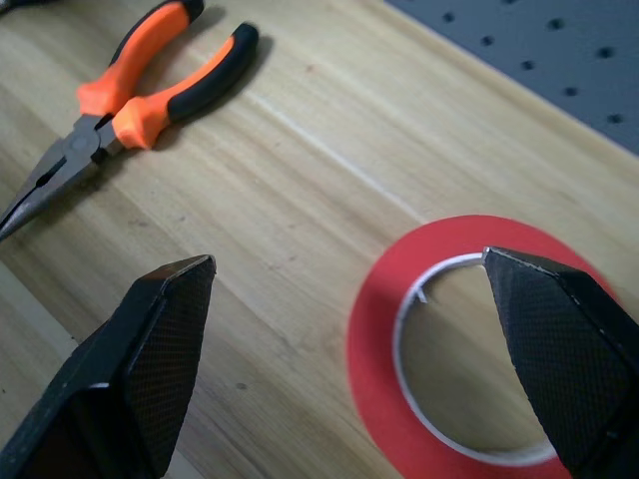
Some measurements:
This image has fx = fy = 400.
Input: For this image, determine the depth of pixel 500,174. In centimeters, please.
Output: 18.9
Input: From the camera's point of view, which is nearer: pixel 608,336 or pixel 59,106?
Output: pixel 608,336
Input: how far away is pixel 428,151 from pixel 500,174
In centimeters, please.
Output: 3.6
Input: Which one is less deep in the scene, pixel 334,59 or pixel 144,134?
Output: pixel 144,134
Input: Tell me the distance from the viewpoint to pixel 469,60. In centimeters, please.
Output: 21.5
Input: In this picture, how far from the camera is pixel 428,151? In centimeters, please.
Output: 19.4
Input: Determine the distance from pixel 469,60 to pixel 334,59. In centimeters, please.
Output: 7.4
